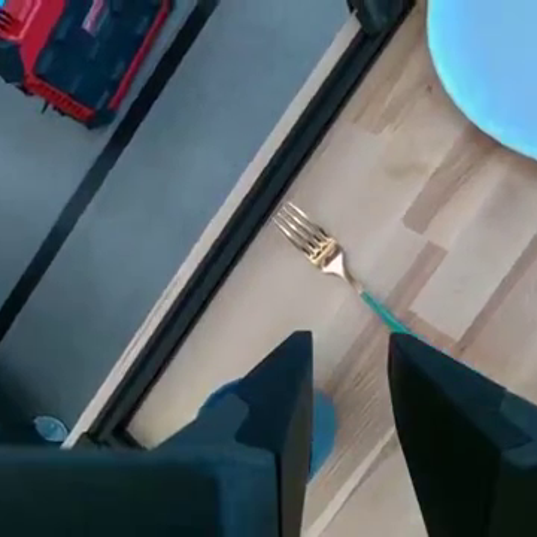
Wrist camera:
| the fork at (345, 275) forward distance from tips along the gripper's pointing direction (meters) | 0.26 |
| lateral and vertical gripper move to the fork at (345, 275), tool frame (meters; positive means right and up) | (0.01, -0.08) |
